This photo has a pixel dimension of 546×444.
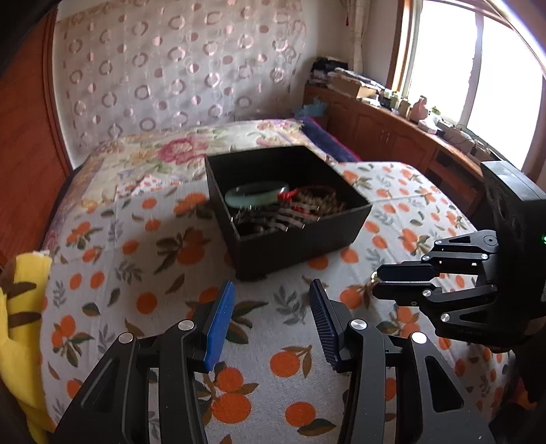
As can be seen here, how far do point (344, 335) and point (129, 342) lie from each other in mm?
87

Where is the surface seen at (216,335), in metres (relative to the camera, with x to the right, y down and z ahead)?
(-0.023, 0.043, 0.077)

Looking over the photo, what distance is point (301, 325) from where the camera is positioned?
155 mm

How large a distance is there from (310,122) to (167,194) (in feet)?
4.276

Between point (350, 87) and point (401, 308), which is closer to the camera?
point (401, 308)

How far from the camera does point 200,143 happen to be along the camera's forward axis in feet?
3.180

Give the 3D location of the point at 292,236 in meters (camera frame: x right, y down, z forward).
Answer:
(0.015, 0.003, 0.155)

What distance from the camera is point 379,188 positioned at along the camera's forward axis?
0.307 m

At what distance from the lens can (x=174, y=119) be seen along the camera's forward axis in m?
1.581

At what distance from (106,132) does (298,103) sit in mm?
1953

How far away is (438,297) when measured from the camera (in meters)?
0.113

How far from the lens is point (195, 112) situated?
162.3 cm

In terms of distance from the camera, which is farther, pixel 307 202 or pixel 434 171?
pixel 434 171

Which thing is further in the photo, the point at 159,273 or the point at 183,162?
the point at 183,162

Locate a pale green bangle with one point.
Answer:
(255,196)

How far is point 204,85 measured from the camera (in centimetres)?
147.5

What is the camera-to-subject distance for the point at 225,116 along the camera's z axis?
1.785 metres

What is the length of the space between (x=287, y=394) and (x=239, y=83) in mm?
2125

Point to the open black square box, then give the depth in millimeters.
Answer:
(300,236), 158 millimeters
